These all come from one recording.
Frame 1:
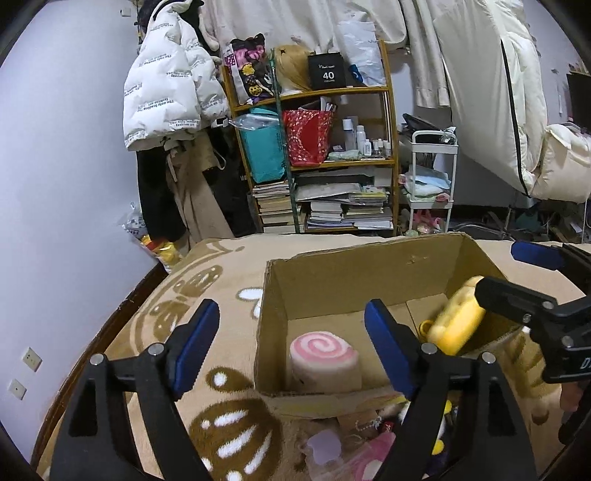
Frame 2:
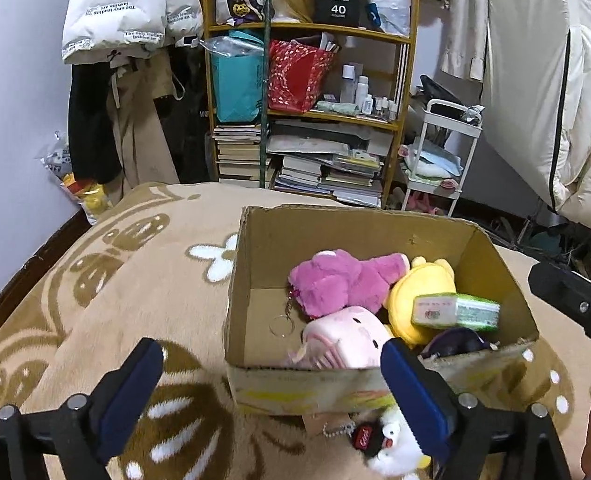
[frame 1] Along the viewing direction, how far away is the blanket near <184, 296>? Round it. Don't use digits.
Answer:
Sixteen inches.
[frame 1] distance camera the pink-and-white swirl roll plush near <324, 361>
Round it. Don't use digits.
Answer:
Seven inches.
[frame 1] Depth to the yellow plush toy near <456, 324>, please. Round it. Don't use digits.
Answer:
Six inches.
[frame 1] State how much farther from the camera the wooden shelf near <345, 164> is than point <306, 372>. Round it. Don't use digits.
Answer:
Thirty inches.
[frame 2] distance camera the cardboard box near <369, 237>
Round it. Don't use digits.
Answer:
Eleven inches.
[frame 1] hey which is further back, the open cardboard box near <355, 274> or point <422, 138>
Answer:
Point <422, 138>.
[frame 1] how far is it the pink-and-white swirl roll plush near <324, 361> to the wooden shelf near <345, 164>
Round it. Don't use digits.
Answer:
Thirty-five inches.
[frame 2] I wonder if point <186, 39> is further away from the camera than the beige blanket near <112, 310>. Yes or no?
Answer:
Yes.
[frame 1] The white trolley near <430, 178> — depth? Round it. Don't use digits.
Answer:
Thirty-one inches.
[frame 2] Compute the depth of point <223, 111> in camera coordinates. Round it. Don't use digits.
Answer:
Thirty-six inches.
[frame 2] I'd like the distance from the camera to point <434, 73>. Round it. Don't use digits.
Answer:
Thirty-eight inches.
